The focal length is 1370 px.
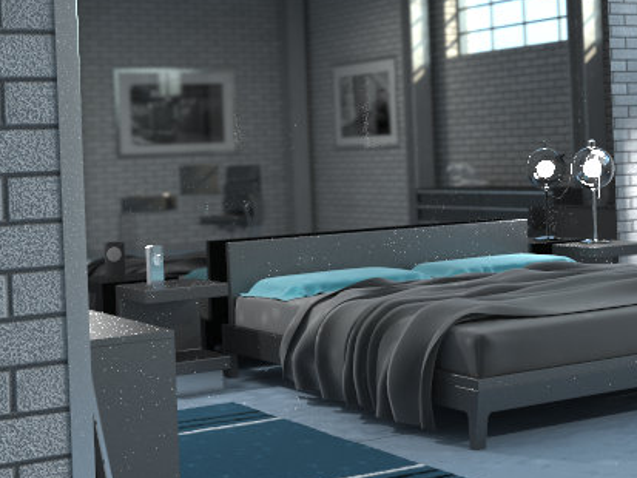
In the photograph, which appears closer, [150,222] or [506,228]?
[150,222]

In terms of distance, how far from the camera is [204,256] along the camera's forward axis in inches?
274

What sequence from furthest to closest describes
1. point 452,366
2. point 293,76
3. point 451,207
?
point 451,207
point 293,76
point 452,366

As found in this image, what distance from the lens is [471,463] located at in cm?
477

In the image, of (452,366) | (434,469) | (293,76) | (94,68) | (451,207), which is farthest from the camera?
(451,207)

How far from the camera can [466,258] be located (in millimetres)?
7521

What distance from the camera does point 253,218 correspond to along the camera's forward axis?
708cm

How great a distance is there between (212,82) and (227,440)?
87.9 inches

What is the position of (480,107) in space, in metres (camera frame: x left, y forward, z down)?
(-0.92, 7.70, -0.75)

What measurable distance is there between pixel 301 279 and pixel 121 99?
1244mm

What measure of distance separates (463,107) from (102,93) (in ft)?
6.84

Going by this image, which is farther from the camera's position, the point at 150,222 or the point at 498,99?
the point at 498,99

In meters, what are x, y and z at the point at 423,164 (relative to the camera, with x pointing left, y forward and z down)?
(-0.58, 7.54, -0.41)

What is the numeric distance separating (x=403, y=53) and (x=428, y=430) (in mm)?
2748

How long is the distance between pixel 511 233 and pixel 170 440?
452 cm

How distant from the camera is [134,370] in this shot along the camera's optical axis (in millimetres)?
3345

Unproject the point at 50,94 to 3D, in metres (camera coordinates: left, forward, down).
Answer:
(0.41, 2.13, -0.22)

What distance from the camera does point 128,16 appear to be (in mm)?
6730

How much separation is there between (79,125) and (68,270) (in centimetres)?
22

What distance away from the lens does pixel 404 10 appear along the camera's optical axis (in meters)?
7.45

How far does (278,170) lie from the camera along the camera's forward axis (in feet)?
23.4

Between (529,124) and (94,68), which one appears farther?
(529,124)

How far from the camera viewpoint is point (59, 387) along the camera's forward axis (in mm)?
2152
